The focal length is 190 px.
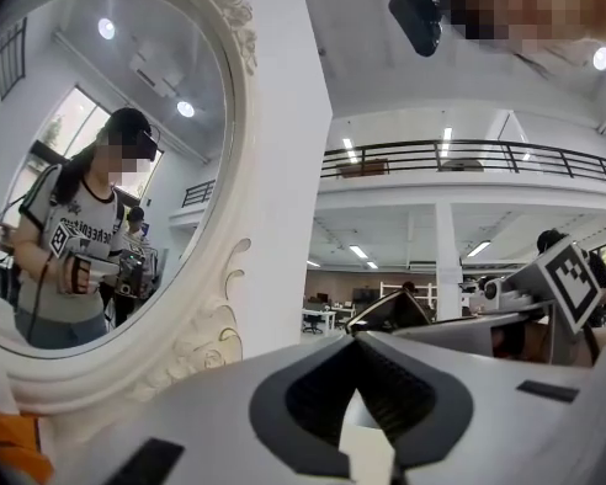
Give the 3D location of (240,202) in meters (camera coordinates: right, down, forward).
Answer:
(-0.121, -0.076, 0.357)

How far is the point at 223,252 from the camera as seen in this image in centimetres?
32.4

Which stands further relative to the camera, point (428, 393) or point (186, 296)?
point (186, 296)

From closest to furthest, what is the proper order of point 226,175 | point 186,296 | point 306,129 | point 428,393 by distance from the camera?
point 428,393 < point 186,296 < point 226,175 < point 306,129

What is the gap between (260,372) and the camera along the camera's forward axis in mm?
65

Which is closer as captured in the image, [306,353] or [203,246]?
[306,353]

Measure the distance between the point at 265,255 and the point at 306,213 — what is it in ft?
0.859

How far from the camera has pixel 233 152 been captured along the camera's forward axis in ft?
1.097

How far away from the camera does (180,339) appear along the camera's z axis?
0.249 meters

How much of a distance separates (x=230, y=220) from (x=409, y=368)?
341 mm

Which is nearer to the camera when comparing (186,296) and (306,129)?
(186,296)

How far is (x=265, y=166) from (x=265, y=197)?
2.88 inches

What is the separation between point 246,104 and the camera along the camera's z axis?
1.058 ft

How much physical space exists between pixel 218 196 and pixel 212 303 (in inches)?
7.25

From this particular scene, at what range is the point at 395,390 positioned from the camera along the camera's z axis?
61 mm

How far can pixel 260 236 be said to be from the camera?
1.419 ft

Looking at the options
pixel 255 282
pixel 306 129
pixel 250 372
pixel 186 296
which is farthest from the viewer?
pixel 306 129

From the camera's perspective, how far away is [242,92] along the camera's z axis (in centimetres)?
31.2

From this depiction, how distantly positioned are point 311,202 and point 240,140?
1.289 feet

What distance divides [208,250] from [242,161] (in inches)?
6.82

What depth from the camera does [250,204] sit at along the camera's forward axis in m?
0.393

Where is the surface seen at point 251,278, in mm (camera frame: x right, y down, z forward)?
(-113, 79, 409)

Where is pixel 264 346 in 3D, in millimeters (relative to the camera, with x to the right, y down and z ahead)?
(-105, 259, 437)
